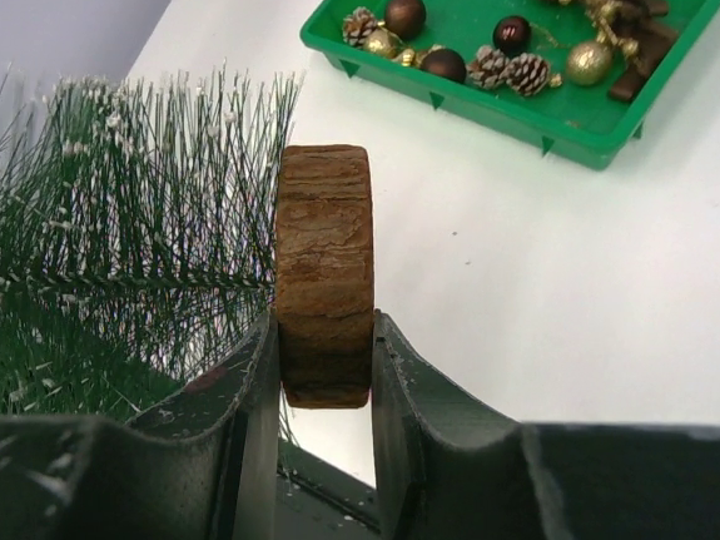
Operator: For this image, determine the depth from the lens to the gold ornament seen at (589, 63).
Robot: Close to 425 mm.
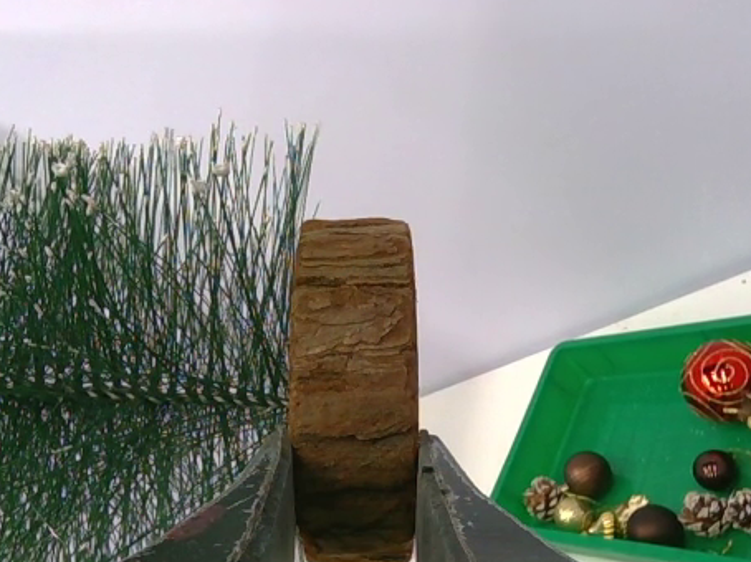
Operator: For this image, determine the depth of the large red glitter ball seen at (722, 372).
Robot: Close to 569 mm.
